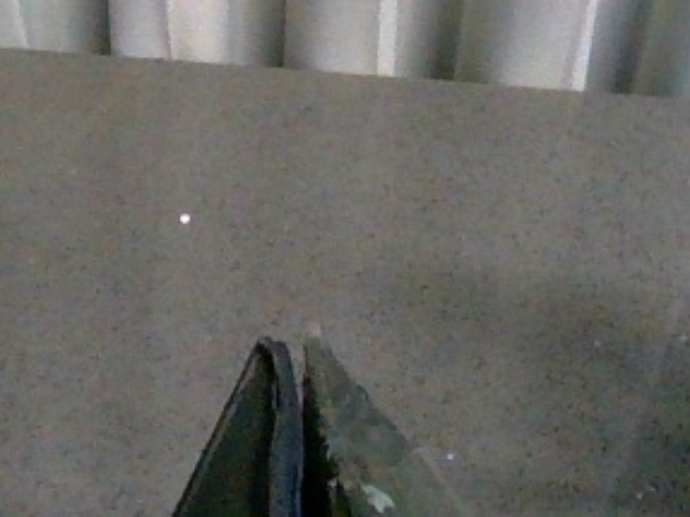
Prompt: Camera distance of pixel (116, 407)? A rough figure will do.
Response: Roughly 42 cm from the viewpoint.

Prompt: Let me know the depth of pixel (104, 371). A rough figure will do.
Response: Close to 44 cm.

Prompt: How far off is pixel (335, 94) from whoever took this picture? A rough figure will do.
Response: Pixel (335, 94) sits about 70 cm away.

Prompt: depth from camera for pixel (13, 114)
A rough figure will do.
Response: The camera is 63 cm from pixel (13, 114).

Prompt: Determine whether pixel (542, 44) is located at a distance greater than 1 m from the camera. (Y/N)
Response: N

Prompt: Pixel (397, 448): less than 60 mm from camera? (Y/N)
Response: N

